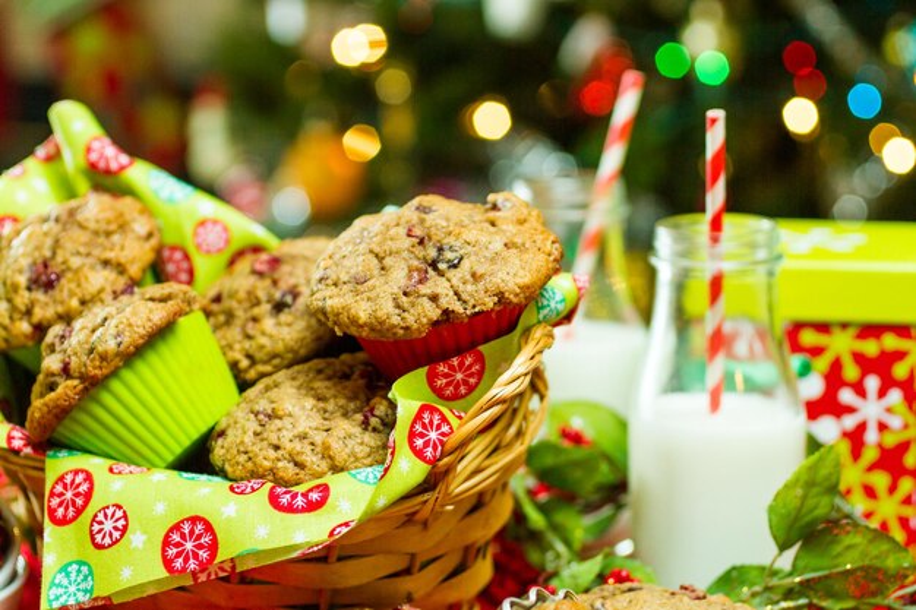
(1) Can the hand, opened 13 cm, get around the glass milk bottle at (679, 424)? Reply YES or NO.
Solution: YES.
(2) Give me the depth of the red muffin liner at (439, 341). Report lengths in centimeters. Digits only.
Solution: 52.7
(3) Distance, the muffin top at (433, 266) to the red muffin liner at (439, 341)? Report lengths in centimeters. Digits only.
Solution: 2.5
